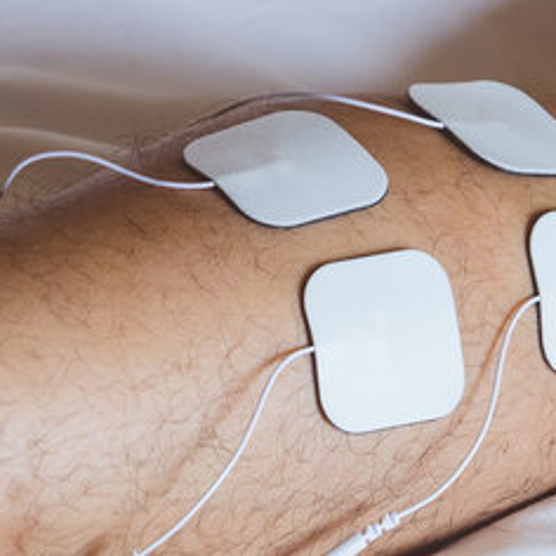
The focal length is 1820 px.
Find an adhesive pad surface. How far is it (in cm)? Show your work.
Pixel: (288, 168)
Opposite edges: (184, 154), (385, 182)
Apparent span = sqrt((385 - 184)^2 + (182 - 154)^2) = 203 px
Actual span ≈ 5.5 cm
Distance from the camera = focal length * actual span / apparent span = 1820 * 5.5 / 203 = 49.3 cm
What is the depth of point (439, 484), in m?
0.51
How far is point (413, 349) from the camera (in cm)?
48.1
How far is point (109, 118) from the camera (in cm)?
63.9
